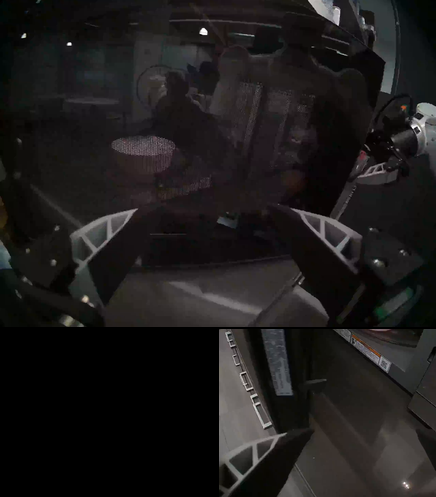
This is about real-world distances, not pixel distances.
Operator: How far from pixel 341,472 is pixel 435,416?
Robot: 165 mm
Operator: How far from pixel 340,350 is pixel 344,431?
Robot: 228 mm
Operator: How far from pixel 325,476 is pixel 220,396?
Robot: 1501 mm
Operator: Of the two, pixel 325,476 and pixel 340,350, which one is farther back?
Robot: Pixel 340,350
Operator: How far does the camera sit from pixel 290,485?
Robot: 237 mm
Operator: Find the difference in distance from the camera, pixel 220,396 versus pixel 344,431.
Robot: 1165 mm
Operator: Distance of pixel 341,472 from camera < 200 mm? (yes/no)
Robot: No
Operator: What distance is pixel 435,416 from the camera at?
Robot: 248 mm
